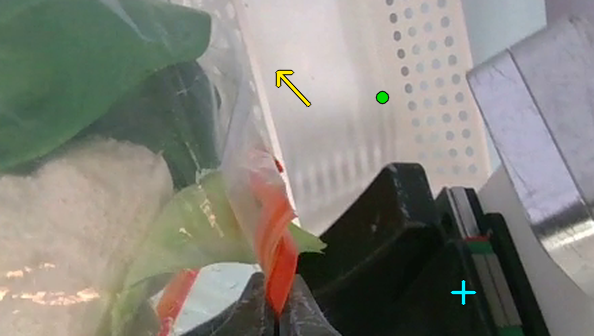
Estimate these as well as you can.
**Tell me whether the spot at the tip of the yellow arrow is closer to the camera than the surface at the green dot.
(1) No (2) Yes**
2

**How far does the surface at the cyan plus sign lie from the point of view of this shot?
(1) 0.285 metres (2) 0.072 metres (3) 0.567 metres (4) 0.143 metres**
4

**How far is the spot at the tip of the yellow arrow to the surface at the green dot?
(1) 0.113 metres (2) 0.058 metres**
1

